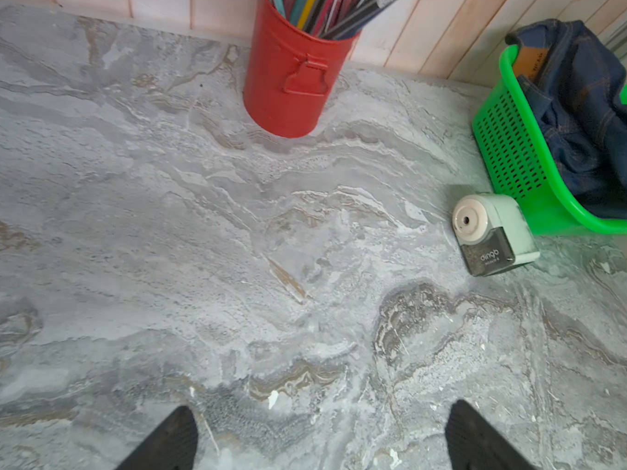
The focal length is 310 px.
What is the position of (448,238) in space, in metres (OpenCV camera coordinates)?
(0.165, 0.005, 0.374)

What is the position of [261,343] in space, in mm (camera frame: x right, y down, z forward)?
(-43, 85, 260)

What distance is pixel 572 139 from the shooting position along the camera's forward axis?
392 mm

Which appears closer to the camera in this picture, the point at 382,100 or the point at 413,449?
the point at 413,449

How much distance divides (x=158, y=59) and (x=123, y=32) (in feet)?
0.140

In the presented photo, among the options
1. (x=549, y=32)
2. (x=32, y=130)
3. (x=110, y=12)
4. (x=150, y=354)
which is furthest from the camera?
(x=549, y=32)

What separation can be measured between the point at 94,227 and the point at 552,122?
1.720 ft

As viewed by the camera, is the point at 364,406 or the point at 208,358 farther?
the point at 364,406

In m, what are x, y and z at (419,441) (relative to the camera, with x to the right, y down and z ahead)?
(0.095, 0.172, 0.271)

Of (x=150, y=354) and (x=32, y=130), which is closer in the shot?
(x=150, y=354)

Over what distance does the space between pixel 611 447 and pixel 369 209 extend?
374 millimetres

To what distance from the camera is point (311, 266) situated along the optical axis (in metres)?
0.301

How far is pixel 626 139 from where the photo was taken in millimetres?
351

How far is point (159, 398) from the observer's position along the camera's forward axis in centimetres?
22.4

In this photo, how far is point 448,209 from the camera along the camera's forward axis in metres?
0.393

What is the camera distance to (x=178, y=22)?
37.0 cm

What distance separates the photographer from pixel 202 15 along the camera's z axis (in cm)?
36.8

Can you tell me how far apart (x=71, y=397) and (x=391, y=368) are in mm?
248

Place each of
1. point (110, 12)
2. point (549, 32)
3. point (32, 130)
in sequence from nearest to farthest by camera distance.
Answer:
point (32, 130) < point (110, 12) < point (549, 32)

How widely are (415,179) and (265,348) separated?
0.267 meters

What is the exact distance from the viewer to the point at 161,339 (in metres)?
0.238

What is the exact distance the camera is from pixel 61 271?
23.5 centimetres

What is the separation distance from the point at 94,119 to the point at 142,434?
0.250 m
